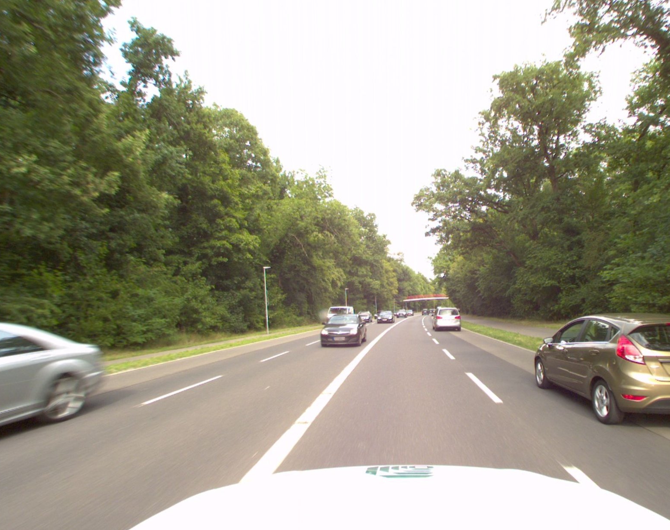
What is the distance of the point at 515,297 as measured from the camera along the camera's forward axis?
36.5 m

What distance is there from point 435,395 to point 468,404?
2.89 feet

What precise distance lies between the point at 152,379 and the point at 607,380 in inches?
376

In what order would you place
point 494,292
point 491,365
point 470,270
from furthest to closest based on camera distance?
point 470,270 → point 494,292 → point 491,365

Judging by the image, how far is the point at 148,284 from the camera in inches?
945

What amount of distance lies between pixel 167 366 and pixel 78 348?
6.32 m

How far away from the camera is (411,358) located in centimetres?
1279

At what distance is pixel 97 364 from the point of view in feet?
23.5

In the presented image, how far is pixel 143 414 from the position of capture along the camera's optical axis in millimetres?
6706

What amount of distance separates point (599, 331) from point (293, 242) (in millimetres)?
37084

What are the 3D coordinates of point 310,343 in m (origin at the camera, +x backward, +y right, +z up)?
(-20.64, -1.10, -3.84)

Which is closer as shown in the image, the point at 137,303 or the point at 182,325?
the point at 137,303

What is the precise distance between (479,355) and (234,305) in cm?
2395

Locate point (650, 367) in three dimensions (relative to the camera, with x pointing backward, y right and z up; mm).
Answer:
(-4065, 3478, -1095)

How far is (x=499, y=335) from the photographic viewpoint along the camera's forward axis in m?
21.9

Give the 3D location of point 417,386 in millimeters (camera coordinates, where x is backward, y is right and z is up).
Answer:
(-8103, 1688, -2413)

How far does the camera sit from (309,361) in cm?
1295

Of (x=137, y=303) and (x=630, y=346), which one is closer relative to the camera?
(x=630, y=346)

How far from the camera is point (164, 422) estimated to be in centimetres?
611

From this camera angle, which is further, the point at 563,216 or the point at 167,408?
the point at 563,216

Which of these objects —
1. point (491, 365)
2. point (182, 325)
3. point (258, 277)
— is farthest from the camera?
point (258, 277)

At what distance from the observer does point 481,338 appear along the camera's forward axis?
21.1 meters

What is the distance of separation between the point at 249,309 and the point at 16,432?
101ft
